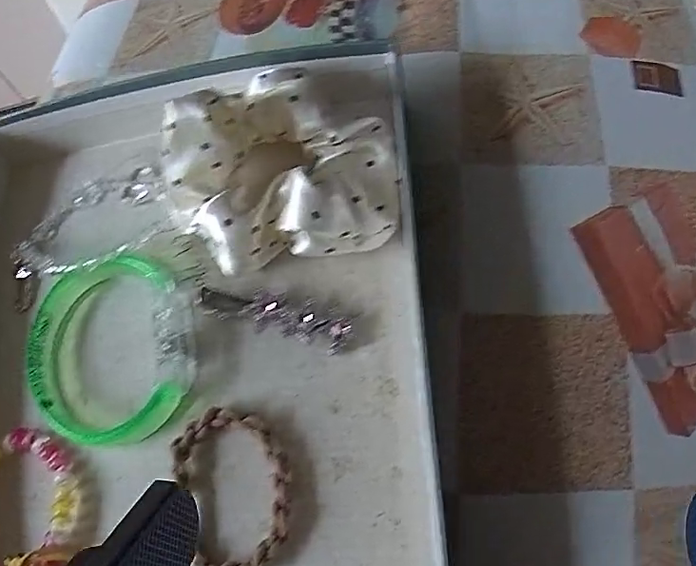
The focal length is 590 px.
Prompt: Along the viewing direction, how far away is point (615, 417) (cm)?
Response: 19.3 centimetres.

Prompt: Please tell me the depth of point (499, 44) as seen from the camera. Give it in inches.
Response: That's 10.4 inches.

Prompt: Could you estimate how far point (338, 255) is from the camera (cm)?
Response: About 22.8 centimetres.

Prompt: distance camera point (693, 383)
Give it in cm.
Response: It's roughly 19.1 centimetres from the lens.

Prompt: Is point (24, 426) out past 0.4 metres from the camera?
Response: Nope

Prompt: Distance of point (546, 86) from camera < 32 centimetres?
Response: Yep

